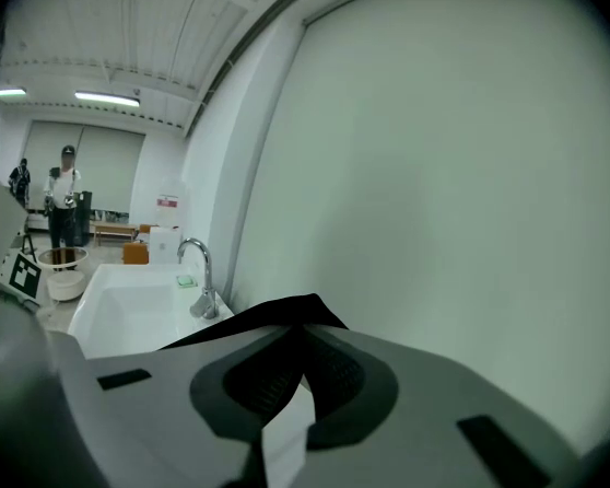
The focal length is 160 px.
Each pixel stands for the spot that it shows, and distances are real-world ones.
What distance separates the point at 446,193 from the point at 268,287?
586 mm

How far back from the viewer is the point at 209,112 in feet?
4.380

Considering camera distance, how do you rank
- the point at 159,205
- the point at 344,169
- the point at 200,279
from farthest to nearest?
1. the point at 159,205
2. the point at 200,279
3. the point at 344,169

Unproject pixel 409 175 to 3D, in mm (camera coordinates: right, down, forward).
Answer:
(217, -140, 292)

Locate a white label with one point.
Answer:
[286, 440]

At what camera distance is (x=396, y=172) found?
1.021 ft

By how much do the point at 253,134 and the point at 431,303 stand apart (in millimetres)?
876

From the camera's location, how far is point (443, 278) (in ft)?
0.805

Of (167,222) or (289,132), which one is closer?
(289,132)

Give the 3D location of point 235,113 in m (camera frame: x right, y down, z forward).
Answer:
(-0.323, -0.610, 0.607)

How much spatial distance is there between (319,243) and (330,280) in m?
0.103

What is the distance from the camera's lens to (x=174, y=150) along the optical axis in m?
2.758

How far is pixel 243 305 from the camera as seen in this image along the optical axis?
71.4 centimetres

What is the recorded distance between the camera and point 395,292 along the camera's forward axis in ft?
1.002

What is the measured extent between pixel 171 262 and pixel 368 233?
1669 mm

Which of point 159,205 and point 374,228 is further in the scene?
point 159,205

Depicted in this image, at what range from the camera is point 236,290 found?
761mm

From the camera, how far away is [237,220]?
0.725m
